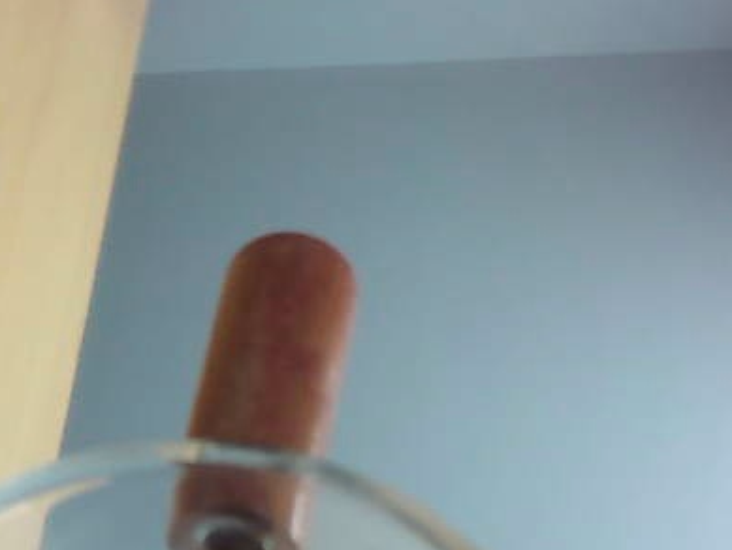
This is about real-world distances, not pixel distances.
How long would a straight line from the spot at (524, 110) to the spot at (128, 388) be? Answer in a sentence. The estimated distance from the spot at (128, 388) to the spot at (524, 110) is 1.28 m.
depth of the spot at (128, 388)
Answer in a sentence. The image puts the spot at (128, 388) at a depth of 1.92 m.
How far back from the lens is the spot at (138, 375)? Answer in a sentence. From the lens, the spot at (138, 375) is about 1.94 m away.
